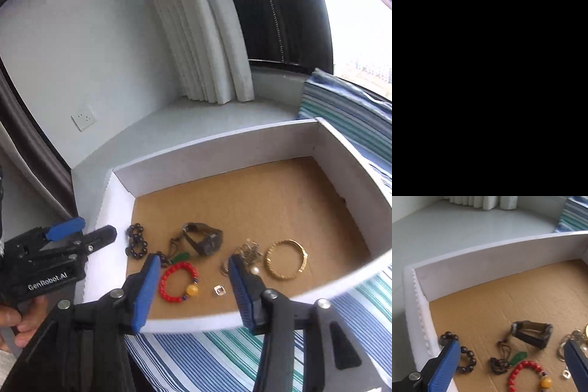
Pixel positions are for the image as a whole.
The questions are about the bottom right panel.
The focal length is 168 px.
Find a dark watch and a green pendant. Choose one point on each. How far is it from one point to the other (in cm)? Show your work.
Dark watch: at (531, 333), depth ≈ 28.3 cm
Green pendant: at (518, 357), depth ≈ 26.5 cm
Gap in the image plane ≈ 4.3 cm
Depth gap = 28.3 − 26.5 = 1.8 cm
Distance = √(gap in the image plane² + depth gap²) = √(4.3² + 1.8²) = 4.7 cm
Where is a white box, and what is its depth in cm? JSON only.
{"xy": [485, 259], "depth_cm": 31.3}
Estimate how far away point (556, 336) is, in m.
0.300
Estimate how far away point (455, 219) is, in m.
0.569
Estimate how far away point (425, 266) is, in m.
0.252
